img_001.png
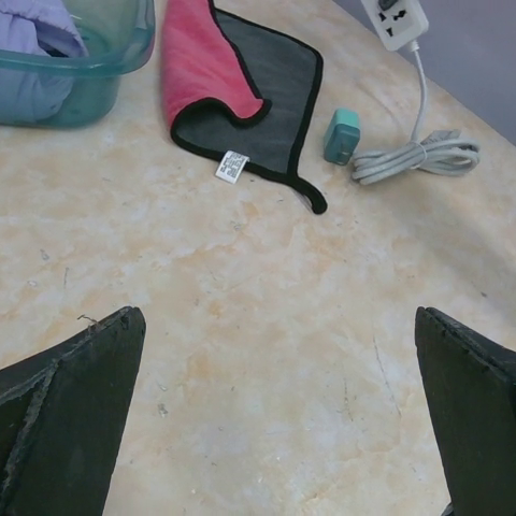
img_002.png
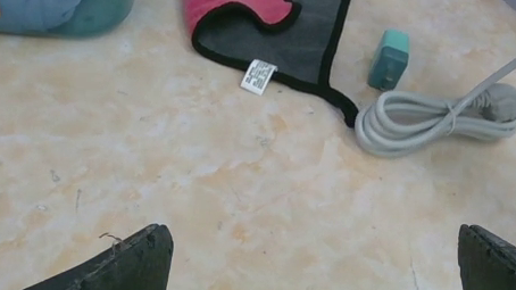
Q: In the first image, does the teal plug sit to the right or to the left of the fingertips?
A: right
